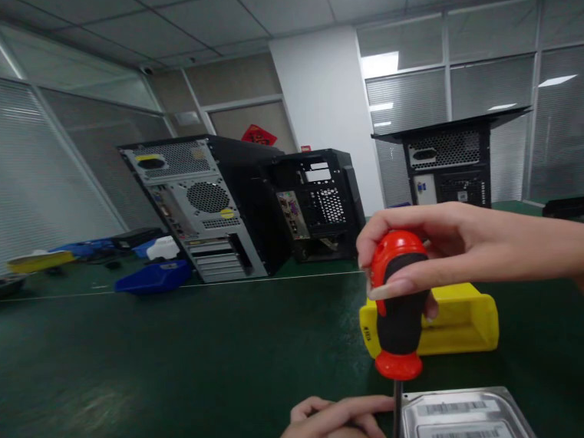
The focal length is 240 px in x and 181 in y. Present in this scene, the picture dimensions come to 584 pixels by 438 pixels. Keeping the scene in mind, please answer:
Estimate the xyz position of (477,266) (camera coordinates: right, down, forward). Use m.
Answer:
(0.081, 0.028, 0.087)

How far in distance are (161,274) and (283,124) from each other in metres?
3.028

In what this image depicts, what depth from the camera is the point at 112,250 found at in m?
1.456

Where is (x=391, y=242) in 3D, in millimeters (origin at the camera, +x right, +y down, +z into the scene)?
(53, 17, 122)

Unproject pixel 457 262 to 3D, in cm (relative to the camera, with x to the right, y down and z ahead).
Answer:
(7.3, 2.6, 9.2)

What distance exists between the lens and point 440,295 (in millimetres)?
244

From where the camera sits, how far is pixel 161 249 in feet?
3.517

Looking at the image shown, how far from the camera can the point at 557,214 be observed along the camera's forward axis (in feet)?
1.798

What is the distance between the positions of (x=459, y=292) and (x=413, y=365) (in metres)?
0.178

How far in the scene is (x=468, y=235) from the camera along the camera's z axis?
0.099 meters

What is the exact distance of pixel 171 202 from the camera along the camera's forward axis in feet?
2.065

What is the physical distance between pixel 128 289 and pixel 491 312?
763mm

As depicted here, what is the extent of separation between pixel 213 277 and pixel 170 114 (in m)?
4.279

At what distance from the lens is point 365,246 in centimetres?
12.9

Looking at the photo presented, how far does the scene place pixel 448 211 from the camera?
104 mm

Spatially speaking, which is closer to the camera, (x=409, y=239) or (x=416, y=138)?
(x=409, y=239)

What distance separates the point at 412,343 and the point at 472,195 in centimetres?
46.1

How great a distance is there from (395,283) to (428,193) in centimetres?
47.0

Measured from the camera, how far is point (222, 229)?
0.614 m
